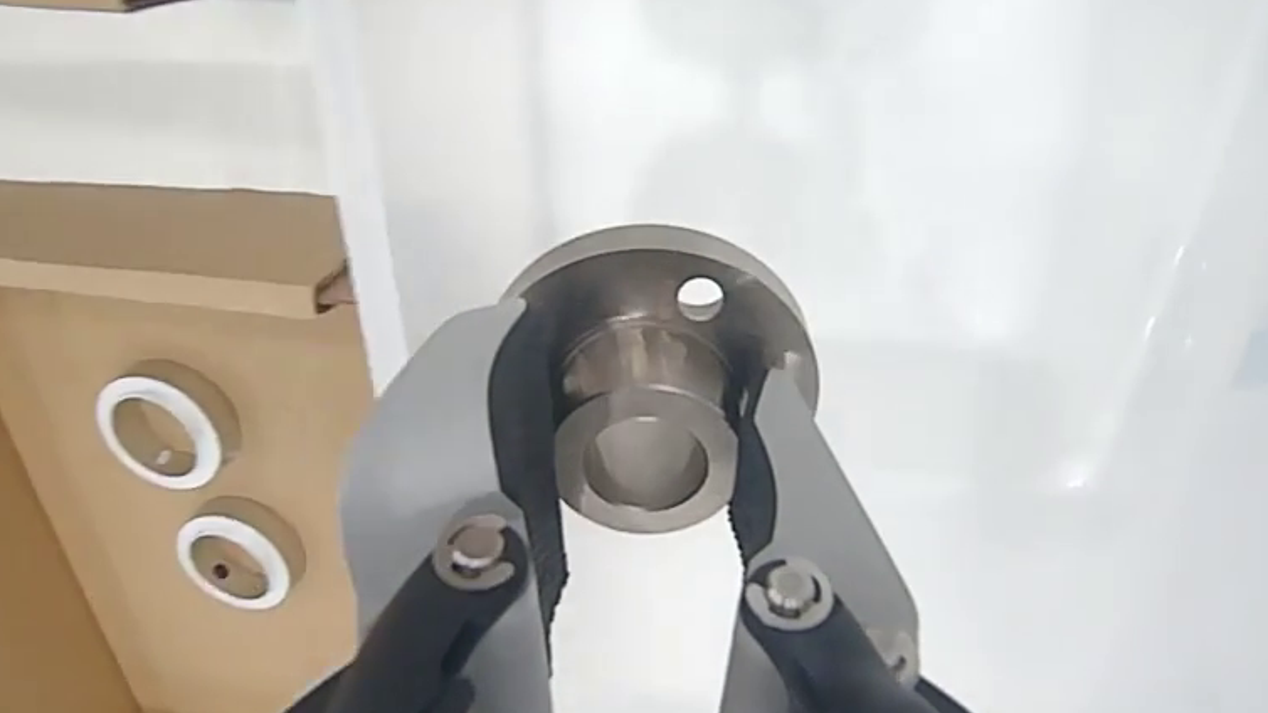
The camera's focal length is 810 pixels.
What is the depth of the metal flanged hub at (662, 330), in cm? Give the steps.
Actual span ≈ 4.7 cm
Endpoints: (635, 225), (711, 515)
Span in pixels = √((711 - 635)² + (515 - 225)²) = 300 px
Depth = focal length × actual span / span in pixels = 810 × 4.7 / 300 = 12.7 cm
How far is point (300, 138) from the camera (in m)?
0.242
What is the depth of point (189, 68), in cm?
23.7
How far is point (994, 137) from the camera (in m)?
0.205
